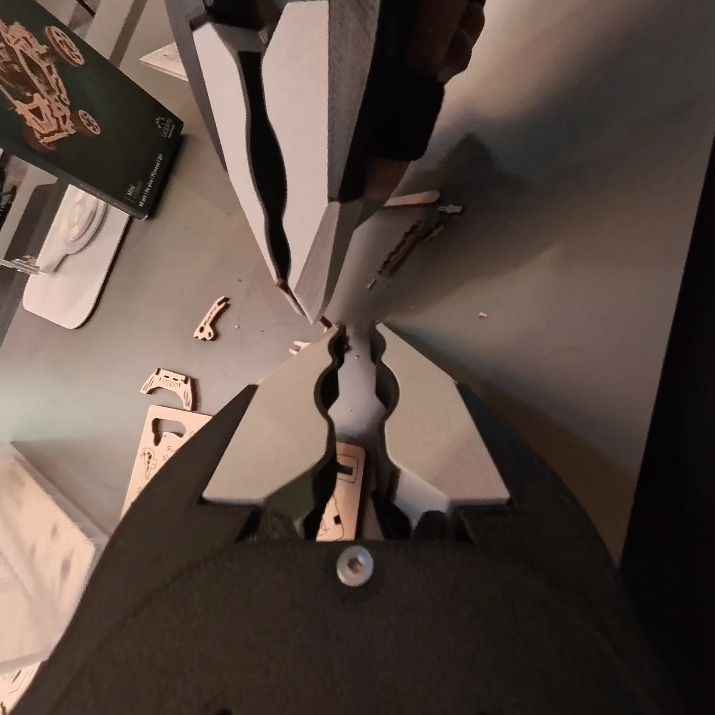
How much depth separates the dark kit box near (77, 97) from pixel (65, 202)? about 13.8 centimeters
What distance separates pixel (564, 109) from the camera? about 13.7 centimeters
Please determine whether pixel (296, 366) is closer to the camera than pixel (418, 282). yep
